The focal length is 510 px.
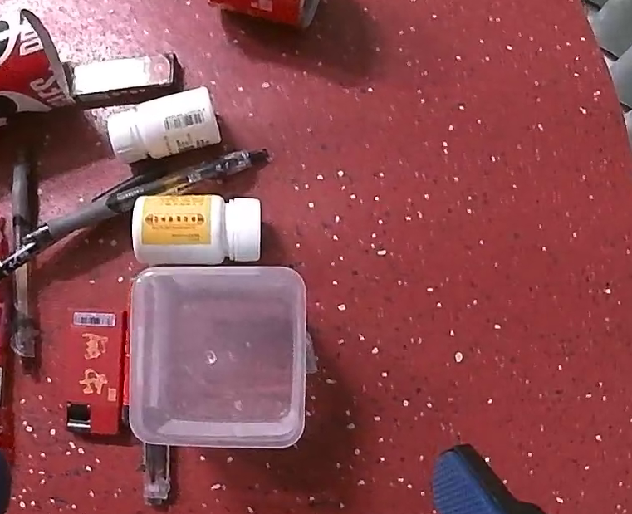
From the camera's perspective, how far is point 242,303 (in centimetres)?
20.2

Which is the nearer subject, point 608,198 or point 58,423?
point 58,423

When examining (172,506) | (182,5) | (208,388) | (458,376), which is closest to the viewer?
(208,388)

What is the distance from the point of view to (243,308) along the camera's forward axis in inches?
7.93

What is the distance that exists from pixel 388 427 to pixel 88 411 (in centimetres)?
15.7

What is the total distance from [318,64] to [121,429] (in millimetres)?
236

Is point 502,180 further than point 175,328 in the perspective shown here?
Yes

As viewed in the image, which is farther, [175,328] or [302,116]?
[302,116]

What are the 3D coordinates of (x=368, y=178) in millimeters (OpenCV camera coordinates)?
(29, -43, 281)

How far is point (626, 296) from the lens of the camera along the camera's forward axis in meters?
0.280

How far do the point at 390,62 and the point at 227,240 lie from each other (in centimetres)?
15.2

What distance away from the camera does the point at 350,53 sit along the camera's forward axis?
29.5 cm

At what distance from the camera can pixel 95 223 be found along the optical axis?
0.248m

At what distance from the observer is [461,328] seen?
0.270 meters

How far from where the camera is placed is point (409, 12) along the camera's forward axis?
1.000 ft

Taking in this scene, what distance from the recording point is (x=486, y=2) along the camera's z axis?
1.023 ft

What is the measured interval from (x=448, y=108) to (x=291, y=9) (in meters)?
0.107

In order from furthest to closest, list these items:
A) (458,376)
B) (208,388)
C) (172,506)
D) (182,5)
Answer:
(182,5) > (458,376) > (172,506) > (208,388)

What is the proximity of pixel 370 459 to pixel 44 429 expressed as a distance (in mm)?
179

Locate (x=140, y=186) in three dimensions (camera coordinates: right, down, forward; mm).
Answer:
(-90, -38, 254)

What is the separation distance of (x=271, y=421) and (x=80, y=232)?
0.512 ft

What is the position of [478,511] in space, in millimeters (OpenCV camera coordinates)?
(35, 50, 91)

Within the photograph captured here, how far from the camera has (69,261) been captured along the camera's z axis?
10.22 inches
